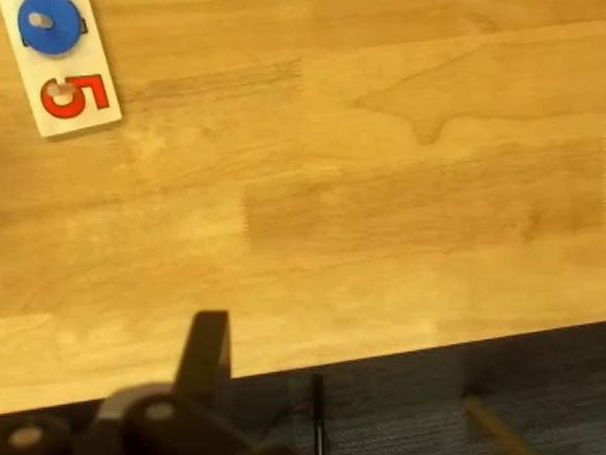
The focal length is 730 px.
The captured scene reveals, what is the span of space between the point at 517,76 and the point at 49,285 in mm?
354

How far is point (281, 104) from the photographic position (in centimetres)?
50.0

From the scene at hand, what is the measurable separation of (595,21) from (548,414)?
1173 millimetres

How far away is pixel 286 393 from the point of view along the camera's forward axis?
1444 millimetres

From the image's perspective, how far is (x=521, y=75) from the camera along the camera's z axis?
0.515 metres

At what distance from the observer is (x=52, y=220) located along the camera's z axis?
1.634 ft

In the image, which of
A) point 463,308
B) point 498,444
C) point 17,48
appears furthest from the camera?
point 498,444

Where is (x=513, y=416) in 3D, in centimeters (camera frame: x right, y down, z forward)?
(43.5, 39.1, 150.7)

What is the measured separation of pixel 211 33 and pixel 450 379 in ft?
3.747

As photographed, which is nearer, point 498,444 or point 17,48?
point 17,48

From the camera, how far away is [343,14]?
1.619 ft

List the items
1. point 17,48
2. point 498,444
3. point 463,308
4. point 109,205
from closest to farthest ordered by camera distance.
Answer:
point 17,48
point 109,205
point 463,308
point 498,444

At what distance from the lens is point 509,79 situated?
51.4cm

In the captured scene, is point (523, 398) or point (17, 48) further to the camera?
point (523, 398)

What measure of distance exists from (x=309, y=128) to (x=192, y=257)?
12.0cm

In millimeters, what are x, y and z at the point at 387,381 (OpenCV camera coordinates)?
(169, 310, 1467)

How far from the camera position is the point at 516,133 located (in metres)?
0.522

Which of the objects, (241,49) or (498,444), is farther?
(498,444)

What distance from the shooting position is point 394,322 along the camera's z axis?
0.538 meters

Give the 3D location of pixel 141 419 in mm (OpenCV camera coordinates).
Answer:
(-24, 29, 110)

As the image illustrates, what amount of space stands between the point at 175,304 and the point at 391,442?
1083 mm

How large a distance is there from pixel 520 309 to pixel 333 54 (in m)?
0.232

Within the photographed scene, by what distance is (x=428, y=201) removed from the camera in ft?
1.719
